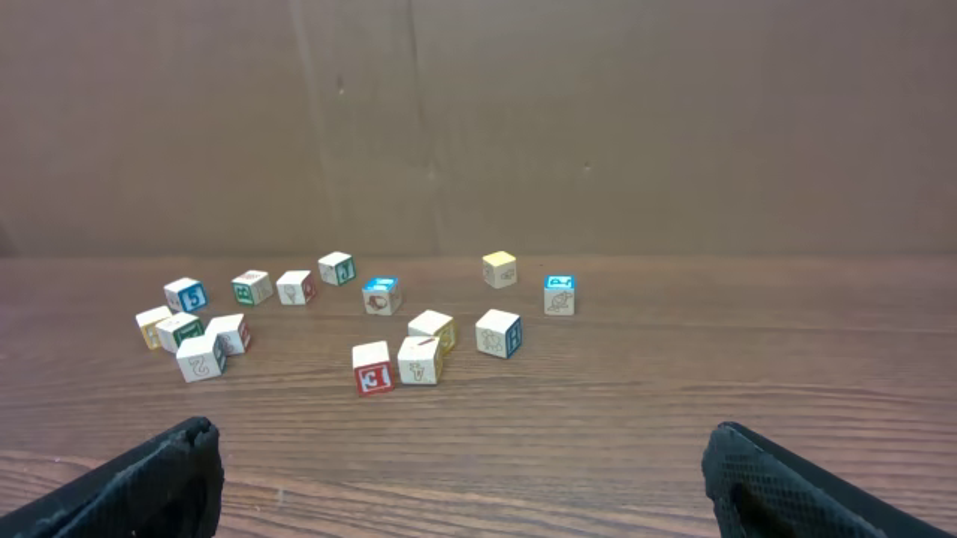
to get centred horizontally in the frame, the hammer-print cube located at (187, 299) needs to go right.
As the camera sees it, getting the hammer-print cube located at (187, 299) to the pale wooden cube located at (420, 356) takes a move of 280mm to the right, 36mm down and 147mm back.
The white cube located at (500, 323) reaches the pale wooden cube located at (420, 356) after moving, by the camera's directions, 67mm to the left, 23mm down and 36mm back.
